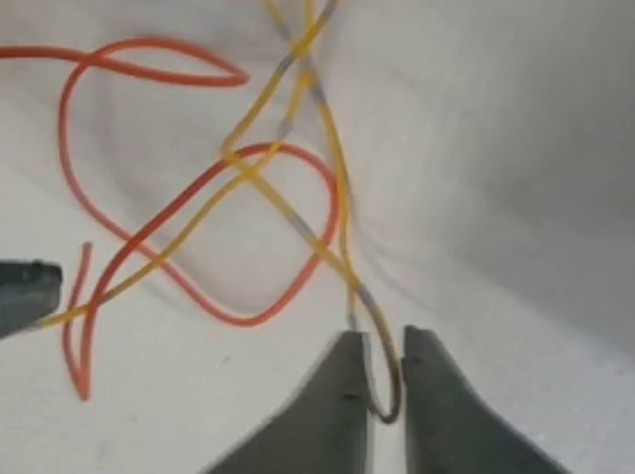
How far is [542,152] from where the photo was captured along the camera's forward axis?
0.502 ft

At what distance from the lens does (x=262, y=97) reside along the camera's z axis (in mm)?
185

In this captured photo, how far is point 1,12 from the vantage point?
223 millimetres

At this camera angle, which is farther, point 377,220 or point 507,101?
point 377,220

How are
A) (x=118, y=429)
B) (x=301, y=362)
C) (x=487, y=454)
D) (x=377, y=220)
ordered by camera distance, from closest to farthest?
(x=487, y=454)
(x=377, y=220)
(x=301, y=362)
(x=118, y=429)

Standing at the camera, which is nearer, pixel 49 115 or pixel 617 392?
pixel 617 392

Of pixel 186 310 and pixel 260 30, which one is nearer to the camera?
pixel 260 30

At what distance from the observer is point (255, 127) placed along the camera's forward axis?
0.618ft

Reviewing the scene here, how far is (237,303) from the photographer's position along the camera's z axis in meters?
0.208

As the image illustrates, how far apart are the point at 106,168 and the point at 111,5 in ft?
0.128

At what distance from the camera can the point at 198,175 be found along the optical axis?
0.202m

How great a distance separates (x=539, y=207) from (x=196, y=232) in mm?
85

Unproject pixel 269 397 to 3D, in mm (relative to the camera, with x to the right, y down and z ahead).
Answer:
(-11, 38, 212)

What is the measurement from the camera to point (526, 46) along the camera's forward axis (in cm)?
14.9

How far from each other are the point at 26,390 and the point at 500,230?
0.167 m

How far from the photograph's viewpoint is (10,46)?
22.5cm

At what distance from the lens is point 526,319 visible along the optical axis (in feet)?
0.543

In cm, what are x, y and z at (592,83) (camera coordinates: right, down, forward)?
(4.5, -2.5, 14.4)

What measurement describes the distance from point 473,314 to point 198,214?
0.070m

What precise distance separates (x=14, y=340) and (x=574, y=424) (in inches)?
6.64

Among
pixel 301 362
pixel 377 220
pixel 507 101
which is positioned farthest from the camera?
pixel 301 362

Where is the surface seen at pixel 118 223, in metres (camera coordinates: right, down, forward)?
(-0.049, -0.003, 0.223)

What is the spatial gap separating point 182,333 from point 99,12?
0.078m
